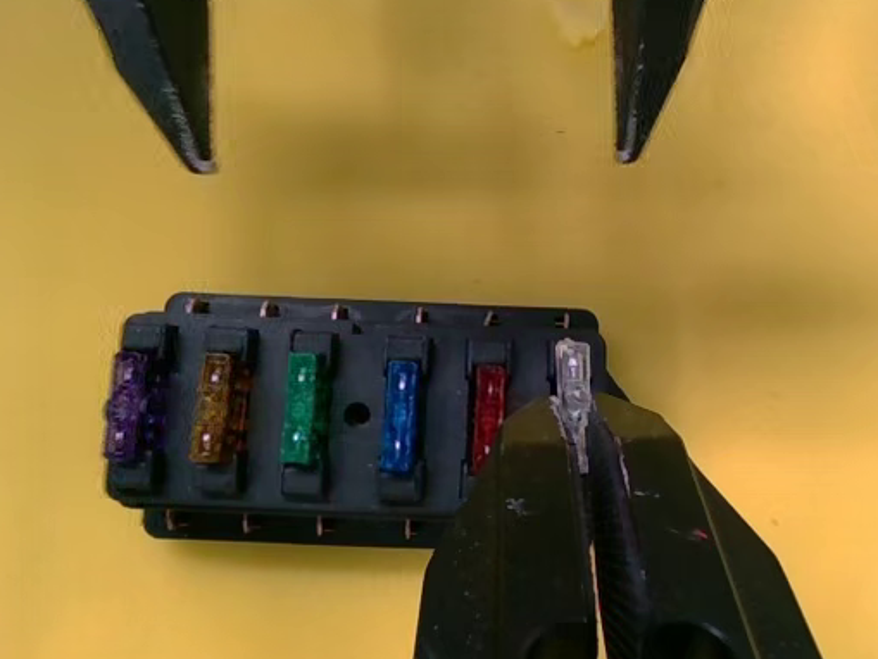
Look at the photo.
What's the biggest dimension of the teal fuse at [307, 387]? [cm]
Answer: 2.0 centimeters
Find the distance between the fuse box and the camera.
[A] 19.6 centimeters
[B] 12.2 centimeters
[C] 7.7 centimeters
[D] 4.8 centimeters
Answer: B
